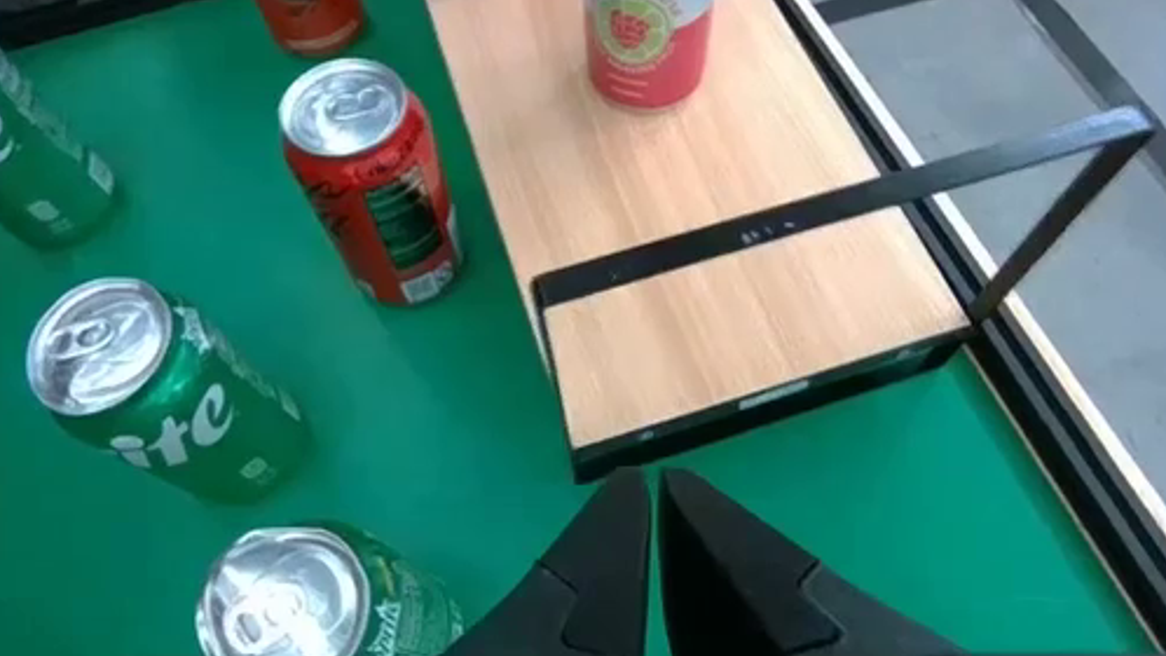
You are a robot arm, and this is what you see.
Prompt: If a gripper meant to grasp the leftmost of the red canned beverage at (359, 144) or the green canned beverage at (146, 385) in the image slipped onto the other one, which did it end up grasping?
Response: The red canned beverage

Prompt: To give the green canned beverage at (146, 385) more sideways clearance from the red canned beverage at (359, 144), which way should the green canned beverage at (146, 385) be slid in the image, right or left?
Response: Left

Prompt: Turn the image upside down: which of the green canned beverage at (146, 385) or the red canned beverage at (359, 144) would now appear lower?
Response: The red canned beverage

